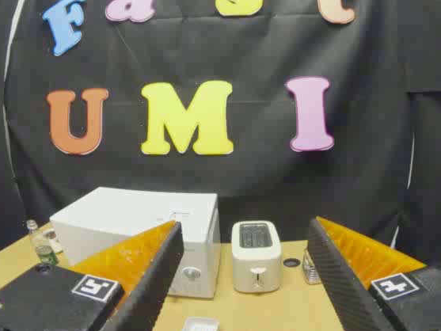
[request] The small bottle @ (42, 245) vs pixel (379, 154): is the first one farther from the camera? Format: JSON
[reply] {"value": false}
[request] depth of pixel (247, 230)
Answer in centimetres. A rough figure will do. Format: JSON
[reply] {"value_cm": 74}
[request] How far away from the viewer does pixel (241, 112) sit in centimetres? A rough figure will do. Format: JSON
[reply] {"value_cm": 94}
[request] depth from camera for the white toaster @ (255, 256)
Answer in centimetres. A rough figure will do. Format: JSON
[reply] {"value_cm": 60}
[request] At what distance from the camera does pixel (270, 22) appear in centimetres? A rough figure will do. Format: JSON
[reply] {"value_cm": 84}
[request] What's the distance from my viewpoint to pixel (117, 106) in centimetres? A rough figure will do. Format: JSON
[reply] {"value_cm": 96}
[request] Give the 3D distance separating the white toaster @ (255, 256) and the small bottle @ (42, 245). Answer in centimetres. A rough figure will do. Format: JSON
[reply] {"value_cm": 55}
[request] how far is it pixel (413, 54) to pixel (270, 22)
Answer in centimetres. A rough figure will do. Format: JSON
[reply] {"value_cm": 61}
